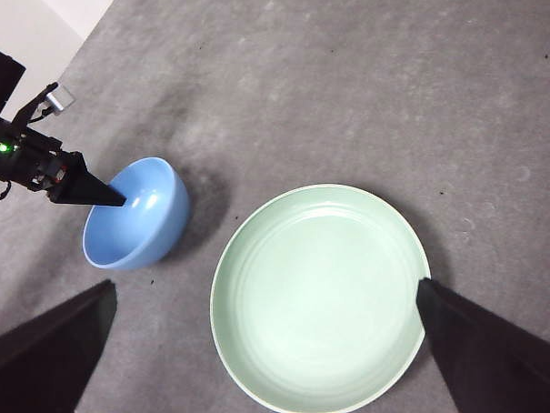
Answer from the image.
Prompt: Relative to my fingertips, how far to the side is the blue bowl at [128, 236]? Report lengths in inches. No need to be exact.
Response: 6in left to line up with the blue bowl at [128, 236].

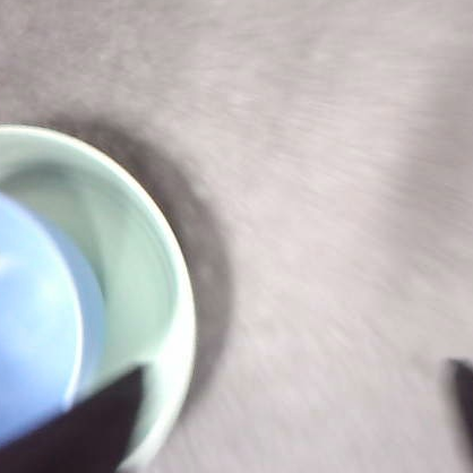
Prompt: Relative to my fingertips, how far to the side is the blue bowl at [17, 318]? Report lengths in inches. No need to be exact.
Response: 6in left to line up with the blue bowl at [17, 318].

